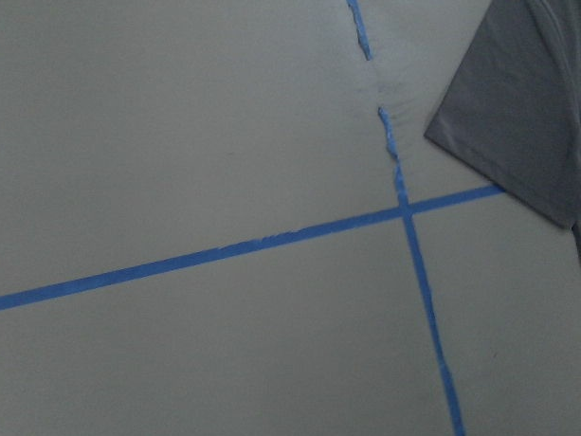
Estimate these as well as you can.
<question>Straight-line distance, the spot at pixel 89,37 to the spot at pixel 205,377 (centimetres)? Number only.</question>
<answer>29.7</answer>
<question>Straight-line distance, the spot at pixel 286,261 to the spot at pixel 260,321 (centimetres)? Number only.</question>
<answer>5.5</answer>
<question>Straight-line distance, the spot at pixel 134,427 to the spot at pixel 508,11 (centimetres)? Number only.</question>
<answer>52.2</answer>
